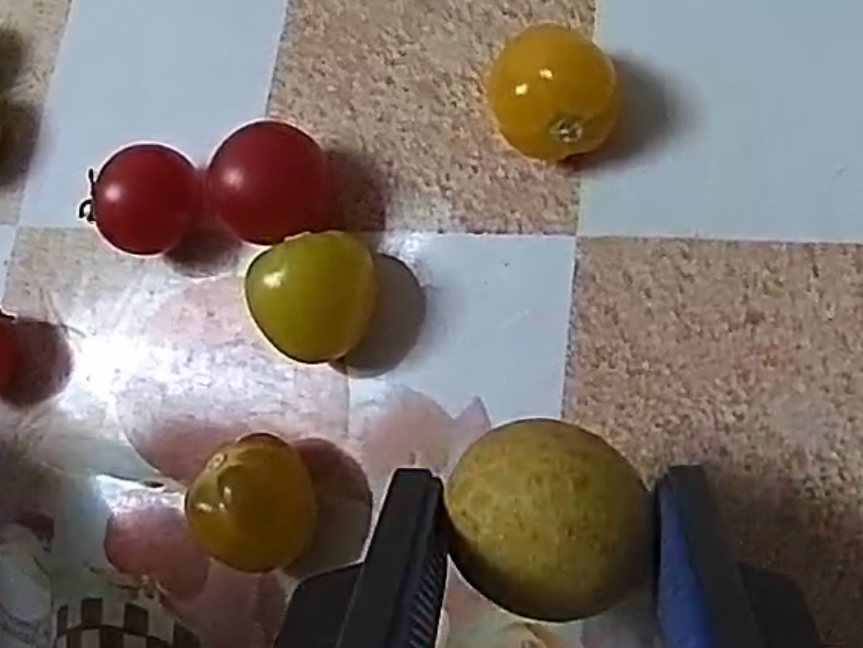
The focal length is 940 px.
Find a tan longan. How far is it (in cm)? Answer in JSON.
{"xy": [548, 516], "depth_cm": 10.7}
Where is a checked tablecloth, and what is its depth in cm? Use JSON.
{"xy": [781, 78], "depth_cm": 15.3}
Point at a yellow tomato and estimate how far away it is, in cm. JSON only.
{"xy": [250, 500], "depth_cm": 14.0}
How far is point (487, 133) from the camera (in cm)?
16.5
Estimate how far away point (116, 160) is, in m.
0.16
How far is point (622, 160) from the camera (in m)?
0.16
